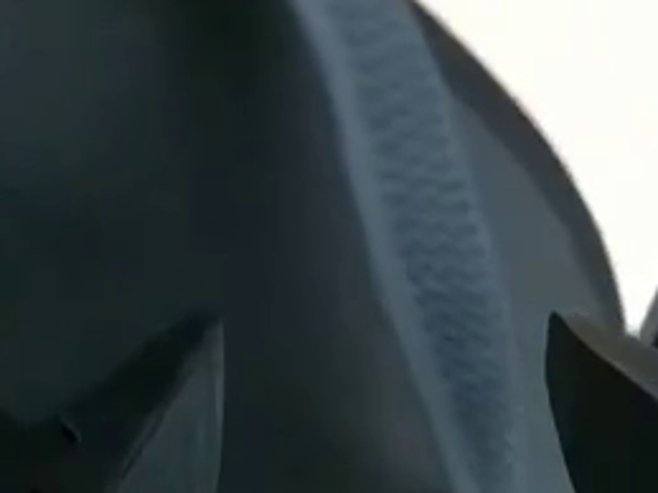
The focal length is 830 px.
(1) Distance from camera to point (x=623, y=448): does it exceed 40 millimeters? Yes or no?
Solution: Yes.
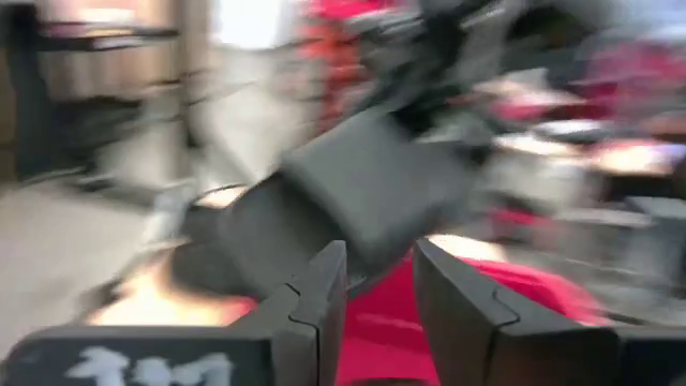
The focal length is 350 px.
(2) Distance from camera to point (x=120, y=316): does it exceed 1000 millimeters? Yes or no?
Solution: No.
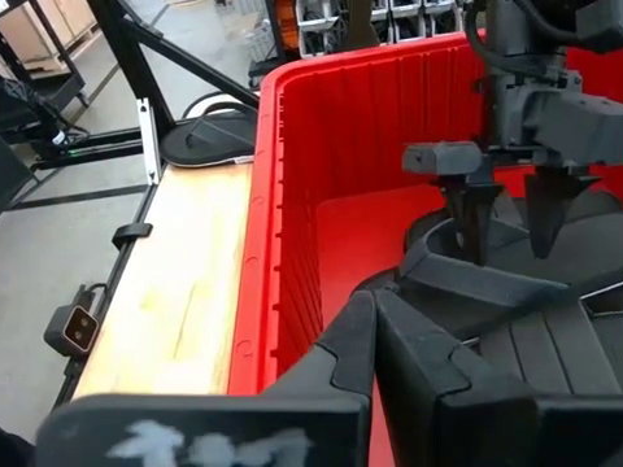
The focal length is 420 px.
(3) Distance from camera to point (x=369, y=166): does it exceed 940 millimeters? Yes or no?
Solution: No.
